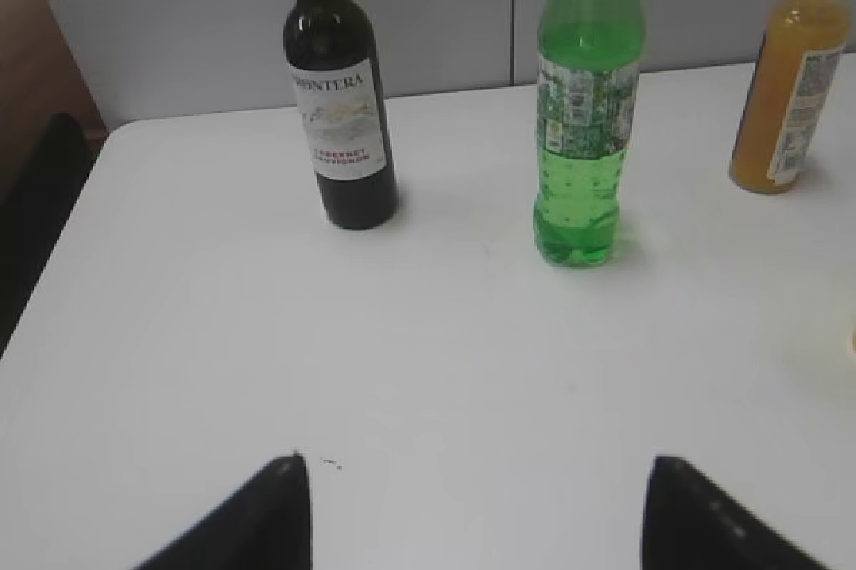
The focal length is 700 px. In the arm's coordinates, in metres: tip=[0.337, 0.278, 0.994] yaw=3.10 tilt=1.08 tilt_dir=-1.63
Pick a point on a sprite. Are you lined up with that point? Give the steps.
Sprite: at (585, 122)
Going straight down, the gripper lands: below the image
Error right in the image ~ 0.070 m
Error up in the image ~ 0.292 m
Image right, in the arm's axes = (cos(yaw), sin(yaw)) = (cos(3.10), sin(3.10)) = (-0.999, 0.042)
Image up, in the arm's axes = (-sin(yaw), cos(yaw)) = (-0.042, -0.999)
Move = error right * image right + error up * image up = 0.070 * (-0.999, 0.042) + 0.292 * (-0.042, -0.999) = (-0.082, -0.289) m
Target = tip + move = (0.337, 0.278) + (-0.082, -0.289) = (0.255, -0.011) m
Distance to move = sqrt((-0.082)**2 + (-0.289)**2) = 0.300 m
Lined up (within 0.02 m)? 0.300 >= 0.02, so no
